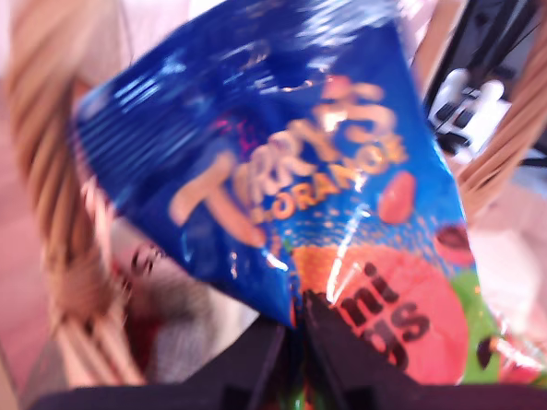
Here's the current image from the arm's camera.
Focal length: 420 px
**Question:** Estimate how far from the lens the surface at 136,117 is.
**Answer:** 10.7 cm

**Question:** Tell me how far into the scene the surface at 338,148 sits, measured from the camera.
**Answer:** 13.1 cm

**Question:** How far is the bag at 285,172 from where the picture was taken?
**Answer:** 12.5 cm

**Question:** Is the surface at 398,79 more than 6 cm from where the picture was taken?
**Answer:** Yes

